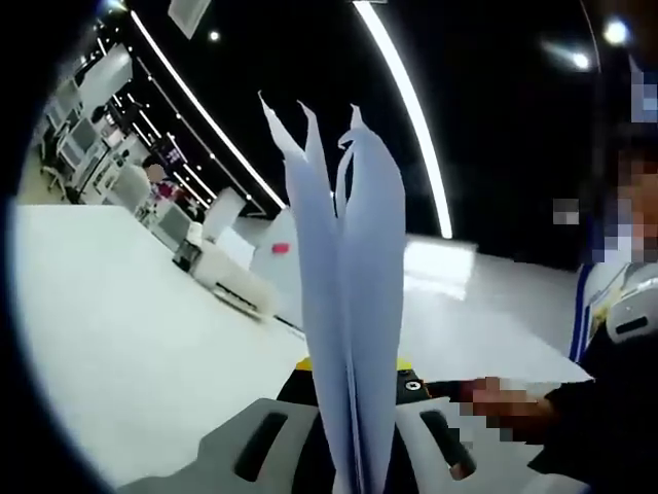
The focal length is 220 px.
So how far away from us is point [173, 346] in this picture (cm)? 16.6
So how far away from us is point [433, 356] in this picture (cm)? 219.2
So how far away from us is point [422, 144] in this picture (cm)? 171.5
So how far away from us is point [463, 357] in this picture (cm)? 202.2
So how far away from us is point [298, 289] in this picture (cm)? 147.4
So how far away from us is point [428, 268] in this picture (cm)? 295.1
